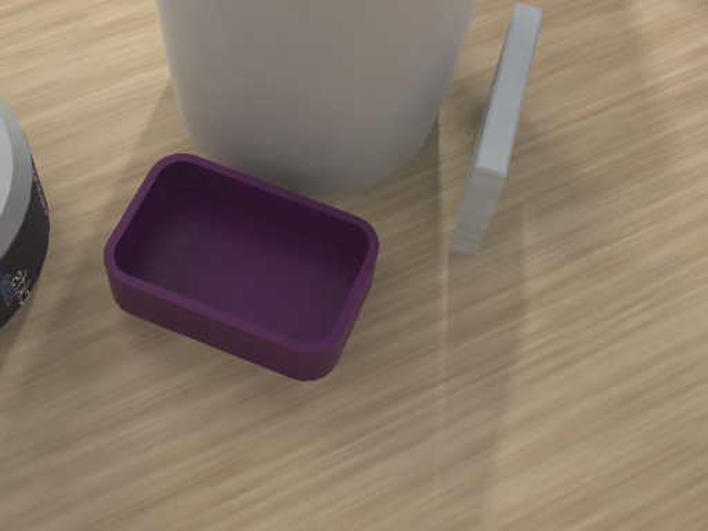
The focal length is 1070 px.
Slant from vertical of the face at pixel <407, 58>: 3 deg
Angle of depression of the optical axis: 61 deg
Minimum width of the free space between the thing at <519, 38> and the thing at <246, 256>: 1 in
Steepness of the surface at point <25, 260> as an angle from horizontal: 90 deg
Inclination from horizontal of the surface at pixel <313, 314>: 0 deg
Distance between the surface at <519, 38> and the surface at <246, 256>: 4 in
